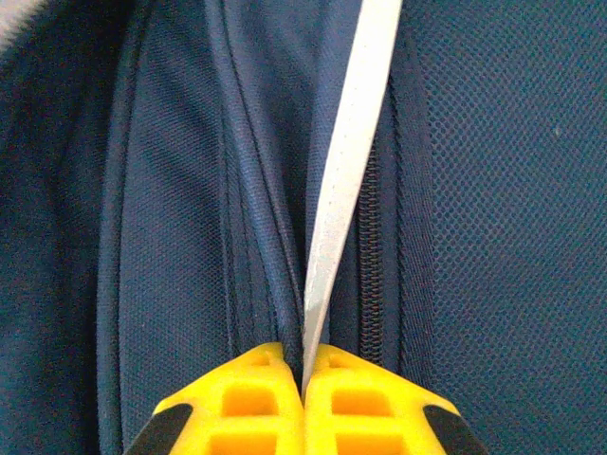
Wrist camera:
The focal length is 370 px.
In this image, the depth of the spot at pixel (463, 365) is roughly 11 cm.
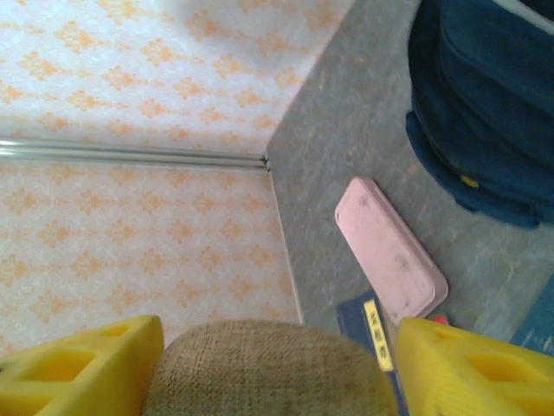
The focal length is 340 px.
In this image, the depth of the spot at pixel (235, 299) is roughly 76 cm.
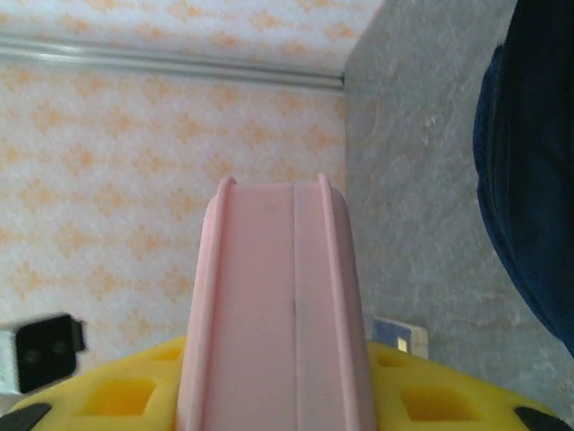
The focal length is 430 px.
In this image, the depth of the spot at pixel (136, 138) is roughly 77 cm.
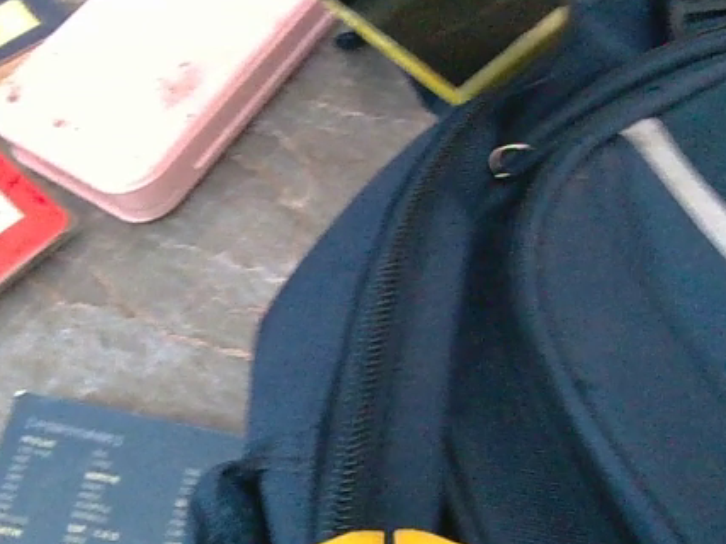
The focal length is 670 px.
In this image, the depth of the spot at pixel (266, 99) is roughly 30 cm.
